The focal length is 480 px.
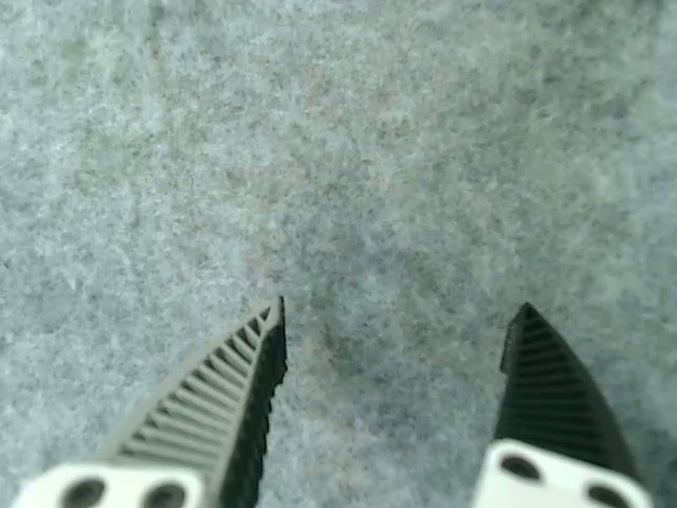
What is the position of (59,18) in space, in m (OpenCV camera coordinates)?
(-0.076, -0.066, 0.131)

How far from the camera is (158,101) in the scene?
0.129 metres

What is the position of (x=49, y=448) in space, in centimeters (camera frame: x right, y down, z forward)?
(-8.4, 5.5, 13.8)

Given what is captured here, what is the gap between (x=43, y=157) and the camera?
0.438 ft

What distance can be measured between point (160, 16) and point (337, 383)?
0.109m

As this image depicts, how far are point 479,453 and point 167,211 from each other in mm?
105

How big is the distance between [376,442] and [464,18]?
0.365ft

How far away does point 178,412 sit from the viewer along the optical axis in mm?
88

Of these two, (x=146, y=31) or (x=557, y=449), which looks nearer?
(x=557, y=449)

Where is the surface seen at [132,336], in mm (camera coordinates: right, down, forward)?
(-57, 22, 134)

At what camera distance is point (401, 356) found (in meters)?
0.126

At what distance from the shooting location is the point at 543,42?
0.116 metres

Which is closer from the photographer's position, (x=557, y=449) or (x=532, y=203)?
(x=557, y=449)

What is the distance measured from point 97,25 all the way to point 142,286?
0.072 meters

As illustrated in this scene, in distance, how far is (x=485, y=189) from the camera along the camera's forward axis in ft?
0.396

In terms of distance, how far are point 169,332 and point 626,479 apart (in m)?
0.109

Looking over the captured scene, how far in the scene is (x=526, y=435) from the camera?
82 mm

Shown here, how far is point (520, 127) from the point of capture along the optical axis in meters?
0.119

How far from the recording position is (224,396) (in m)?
0.092

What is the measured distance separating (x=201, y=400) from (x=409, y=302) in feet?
0.191

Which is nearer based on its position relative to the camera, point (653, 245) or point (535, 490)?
point (535, 490)
